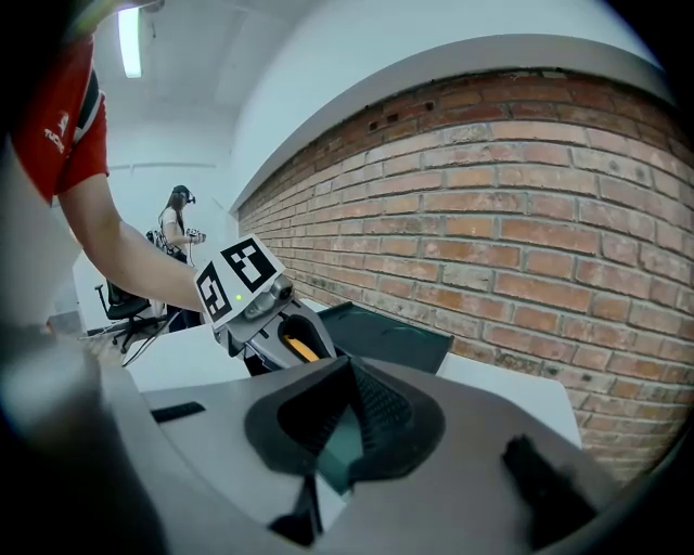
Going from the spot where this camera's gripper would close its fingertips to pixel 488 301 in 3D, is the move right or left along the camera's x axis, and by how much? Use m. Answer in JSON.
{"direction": "right", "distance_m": 0.326}

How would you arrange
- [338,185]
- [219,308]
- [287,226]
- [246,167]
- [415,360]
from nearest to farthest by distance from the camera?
1. [219,308]
2. [415,360]
3. [338,185]
4. [287,226]
5. [246,167]

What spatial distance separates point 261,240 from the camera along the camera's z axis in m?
1.329

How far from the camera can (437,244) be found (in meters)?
0.375

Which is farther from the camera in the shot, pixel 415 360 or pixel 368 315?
pixel 368 315

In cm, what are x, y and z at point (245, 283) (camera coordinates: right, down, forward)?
(-10.1, 0.5, 14.8)

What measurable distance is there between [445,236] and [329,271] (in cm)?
47.0

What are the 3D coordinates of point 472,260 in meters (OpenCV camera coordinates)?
(0.283, -0.040, 0.323)

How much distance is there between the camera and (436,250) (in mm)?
380

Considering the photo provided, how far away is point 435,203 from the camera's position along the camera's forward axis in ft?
1.186

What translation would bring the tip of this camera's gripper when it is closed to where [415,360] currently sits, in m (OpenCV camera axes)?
(0.103, 0.064, 0.103)

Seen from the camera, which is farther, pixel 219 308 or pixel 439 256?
pixel 439 256

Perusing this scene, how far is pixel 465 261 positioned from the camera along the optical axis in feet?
1.094

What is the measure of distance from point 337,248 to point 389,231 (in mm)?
238

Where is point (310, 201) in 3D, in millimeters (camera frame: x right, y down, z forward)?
(-179, -370, 736)

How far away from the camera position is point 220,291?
132 millimetres

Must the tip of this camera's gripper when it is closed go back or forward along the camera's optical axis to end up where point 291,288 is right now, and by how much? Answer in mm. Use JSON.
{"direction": "forward", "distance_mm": 95}

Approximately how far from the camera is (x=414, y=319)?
446 millimetres

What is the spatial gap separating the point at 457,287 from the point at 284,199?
3.336 feet

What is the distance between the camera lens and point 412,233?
41.8 centimetres

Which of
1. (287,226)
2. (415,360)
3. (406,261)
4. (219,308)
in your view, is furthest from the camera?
(287,226)

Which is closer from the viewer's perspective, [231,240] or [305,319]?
[305,319]

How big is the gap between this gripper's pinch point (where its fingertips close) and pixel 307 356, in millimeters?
102

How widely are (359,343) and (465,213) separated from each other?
364 mm

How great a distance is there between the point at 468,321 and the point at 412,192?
36.3cm

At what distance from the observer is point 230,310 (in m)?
0.132

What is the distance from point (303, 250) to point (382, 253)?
485 millimetres
